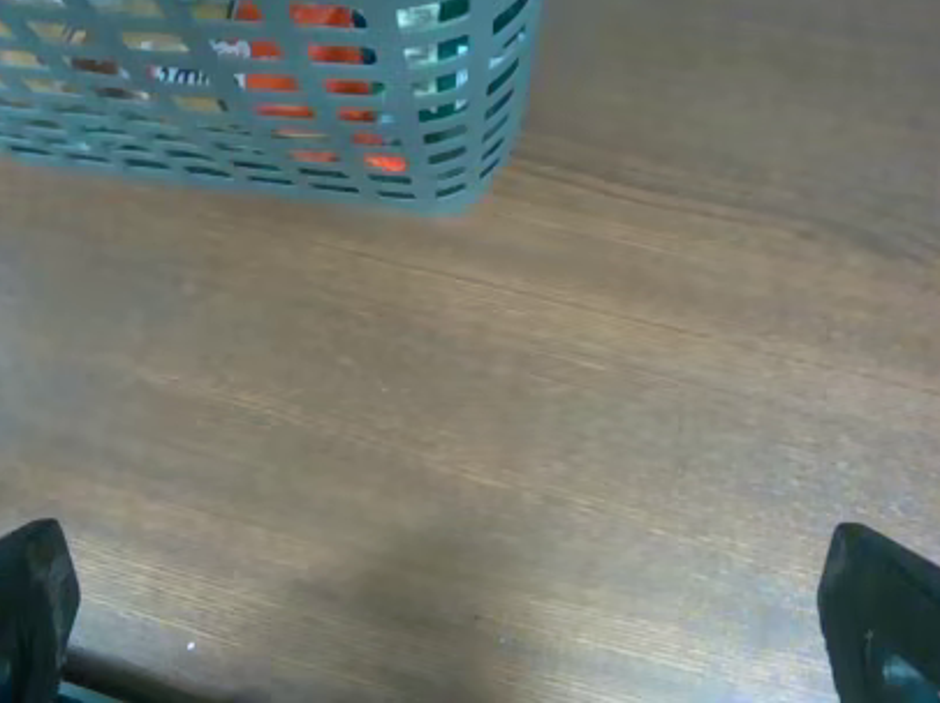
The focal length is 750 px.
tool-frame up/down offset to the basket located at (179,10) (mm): up by 50
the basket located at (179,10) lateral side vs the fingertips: left
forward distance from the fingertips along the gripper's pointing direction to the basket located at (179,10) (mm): 195
